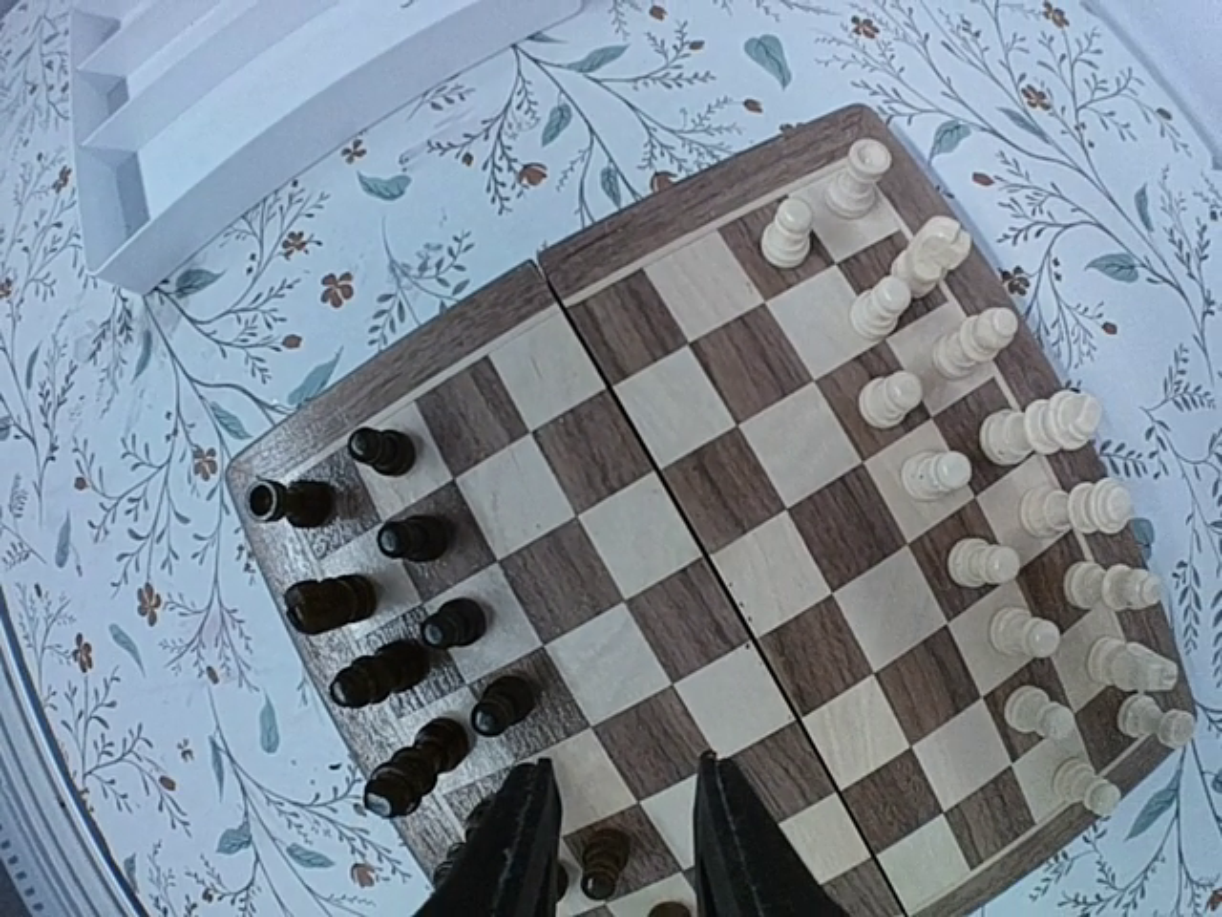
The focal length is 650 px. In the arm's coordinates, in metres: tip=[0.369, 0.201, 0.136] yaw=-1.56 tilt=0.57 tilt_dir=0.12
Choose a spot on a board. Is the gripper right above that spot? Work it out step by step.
Board: pixel (659, 472)
Spot straight below the gripper: (646, 663)
Error right in the picture ≈ 0.006 m
Error up in the picture ≈ 0.060 m
Picture right, in the arm's axes = (cos(yaw), sin(yaw)) = (cos(-1.56), sin(-1.56)) = (0.011, -1.000)
Picture up, in the arm's axes = (-sin(yaw), cos(yaw)) = (1.000, 0.011)
Move = error right × picture right + error up × picture up = 0.006 × (0.011, -1.000) + 0.060 × (1.000, 0.011) = (0.060, -0.005) m
New position = tip + move = (0.369, 0.201) + (0.060, -0.005) = (0.429, 0.196) m
Length of the move = √(0.060² + (-0.005)²) = 0.060 m
Lined up (within 0.02 m)? 0.060 ≥ 0.02, so no
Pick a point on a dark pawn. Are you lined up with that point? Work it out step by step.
Dark pawn: pixel (388, 449)
Spot straight below the gripper: (646, 663)
Error right in the picture ≈ -0.078 m
Error up in the picture ≈ 0.068 m
Picture right, in the arm's axes = (cos(yaw), sin(yaw)) = (cos(-1.56), sin(-1.56)) = (0.011, -1.000)
Picture up, in the arm's axes = (-sin(yaw), cos(yaw)) = (1.000, 0.011)
Move = error right × picture right + error up × picture up = -0.078 × (0.011, -1.000) + 0.068 × (1.000, 0.011) = (0.067, 0.079) m
New position = tip + move = (0.369, 0.201) + (0.067, 0.079) = (0.436, 0.280) m
Length of the move = √(0.067² + 0.079²) = 0.104 m
Lined up (within 0.02 m)? 0.104 ≥ 0.02, so no
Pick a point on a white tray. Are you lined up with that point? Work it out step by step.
White tray: pixel (205, 100)
Spot straight below the gripper: (646, 663)
Error right in the picture ≈ -0.229 m
Error up in the picture ≈ 0.271 m
Picture right, in the arm's axes = (cos(yaw), sin(yaw)) = (cos(-1.56), sin(-1.56)) = (0.011, -1.000)
Picture up, in the arm's axes = (-sin(yaw), cos(yaw)) = (1.000, 0.011)
Move = error right × picture right + error up × picture up = -0.229 × (0.011, -1.000) + 0.271 × (1.000, 0.011) = (0.268, 0.232) m
New position = tip + move = (0.369, 0.201) + (0.268, 0.232) = (0.637, 0.433) m
Length of the move = √(0.268² + 0.232²) = 0.354 m
Lined up (within 0.02 m)? 0.354 ≥ 0.02, so no
